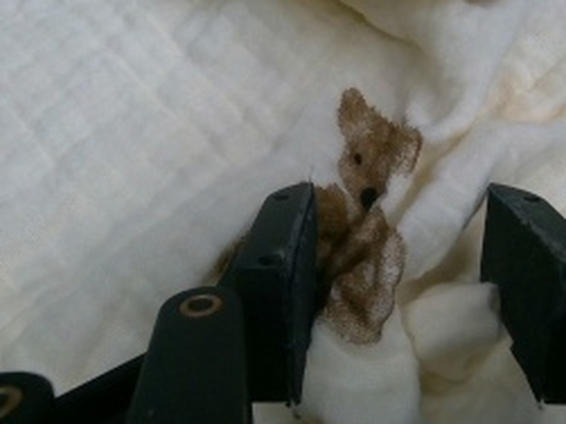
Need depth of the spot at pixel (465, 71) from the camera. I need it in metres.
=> 0.094 metres.
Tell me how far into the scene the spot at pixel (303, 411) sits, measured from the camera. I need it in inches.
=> 3.1 inches.
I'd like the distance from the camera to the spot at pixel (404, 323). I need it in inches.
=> 3.3 inches.
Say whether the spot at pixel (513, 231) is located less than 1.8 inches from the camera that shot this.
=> No.
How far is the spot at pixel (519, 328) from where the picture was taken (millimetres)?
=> 76 millimetres.
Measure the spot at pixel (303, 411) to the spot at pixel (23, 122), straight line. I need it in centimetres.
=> 10.6 centimetres.
